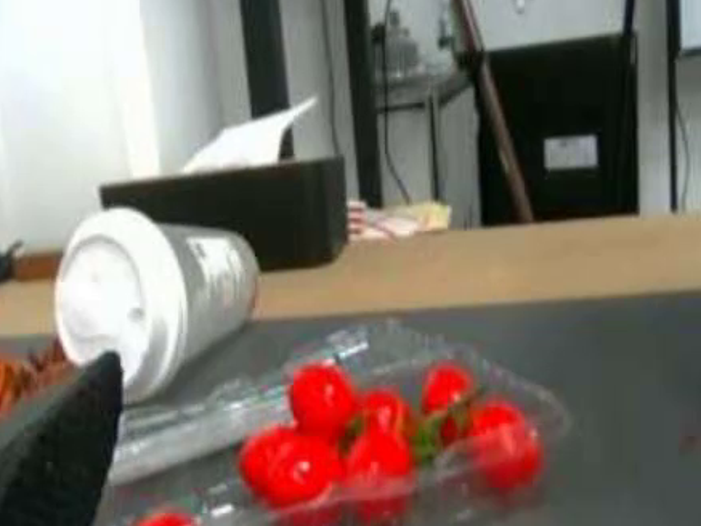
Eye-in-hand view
[INFO] 3D dist pixel (214, 390) to pixel (644, 66) (inches): 95
[INFO] depth of pixel (202, 440) (inches): 16
[INFO] estimated depth of pixel (586, 308) (inches): 21
[INFO] viewer distance to pixel (682, 108) (inches): 99
[INFO] point-to-point distance pixel (202, 440)–pixel (682, 108) (inches): 96
[INFO] lens-to-pixel (180, 52) distance (inches): 37
[INFO] pixel (644, 66) or pixel (214, 390) farther away: pixel (644, 66)
[INFO] pixel (332, 194) camera range (inches): 31
